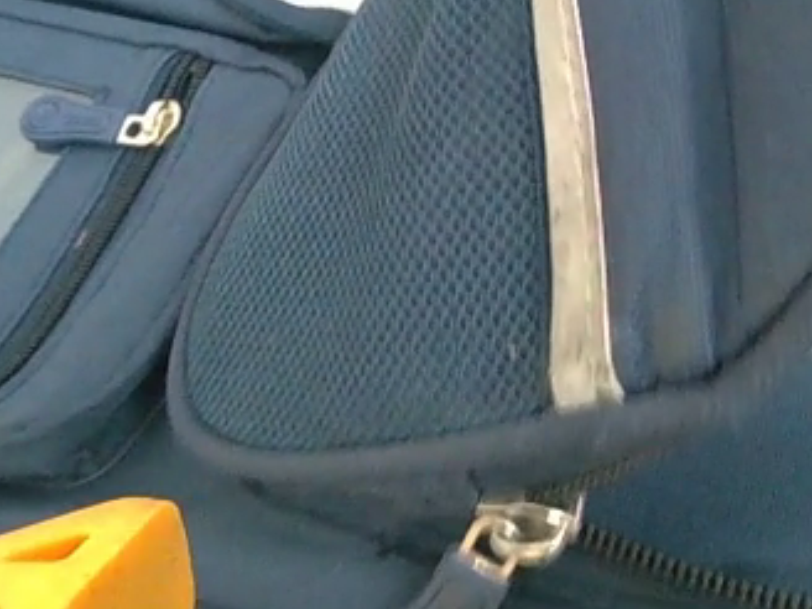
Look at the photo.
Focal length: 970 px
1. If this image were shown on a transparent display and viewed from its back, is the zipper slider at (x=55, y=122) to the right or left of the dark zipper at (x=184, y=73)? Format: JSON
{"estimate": "right"}
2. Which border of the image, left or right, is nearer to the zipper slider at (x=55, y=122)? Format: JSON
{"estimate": "left"}
